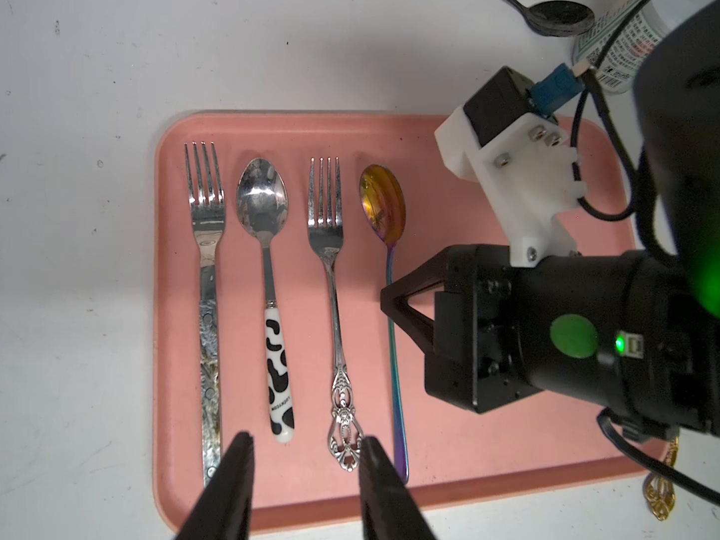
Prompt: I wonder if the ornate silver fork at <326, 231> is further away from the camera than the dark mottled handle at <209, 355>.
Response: Yep

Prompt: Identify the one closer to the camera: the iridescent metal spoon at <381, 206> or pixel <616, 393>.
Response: Pixel <616, 393>

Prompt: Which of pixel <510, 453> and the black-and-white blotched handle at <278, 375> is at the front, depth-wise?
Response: The black-and-white blotched handle at <278, 375>

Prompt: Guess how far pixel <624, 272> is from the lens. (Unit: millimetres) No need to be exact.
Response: Approx. 135 mm

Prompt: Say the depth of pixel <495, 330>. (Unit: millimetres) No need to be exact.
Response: Approx. 156 mm

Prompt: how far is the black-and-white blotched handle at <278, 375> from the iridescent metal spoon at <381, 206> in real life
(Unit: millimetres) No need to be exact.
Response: Approx. 134 mm

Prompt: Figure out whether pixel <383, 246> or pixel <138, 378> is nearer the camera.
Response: Pixel <138, 378>

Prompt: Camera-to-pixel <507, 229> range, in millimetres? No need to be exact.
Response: Approx. 164 mm

